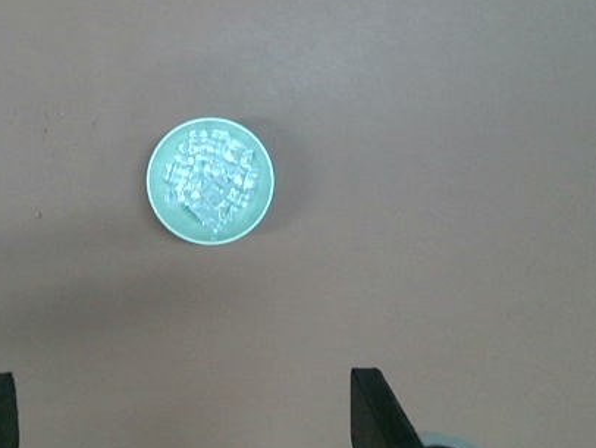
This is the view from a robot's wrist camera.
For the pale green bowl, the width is 13.6 centimetres.
